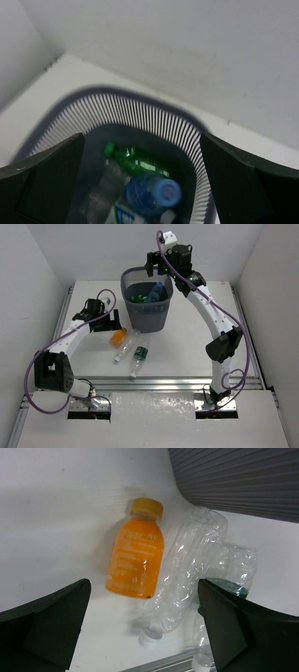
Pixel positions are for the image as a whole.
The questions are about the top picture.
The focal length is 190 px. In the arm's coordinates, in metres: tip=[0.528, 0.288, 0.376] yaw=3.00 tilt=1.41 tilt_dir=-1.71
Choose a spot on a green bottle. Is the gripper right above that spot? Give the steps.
Green bottle: at (136, 160)
Where the gripper would land: (149, 193)
Offset right in the picture ≈ -0.025 m
Offset up in the picture ≈ 0.067 m
Picture right, in the arm's axes = (cos(yaw), sin(yaw)) = (cos(3.00), sin(3.00)) = (-0.990, 0.141)
Picture up, in the arm's axes = (-sin(yaw), cos(yaw)) = (-0.141, -0.990)
Move = offset right × picture right + offset up × picture up = -0.025 × (-0.990, 0.141) + 0.067 × (-0.141, -0.990) = (0.015, -0.070) m
Target = tip + move = (0.528, 0.288) + (0.015, -0.070) = (0.543, 0.218) m
Length of the move = √(0.015² + (-0.070)²) = 0.072 m
Lined up (within 0.02 m)? 0.072 ≥ 0.02, so no
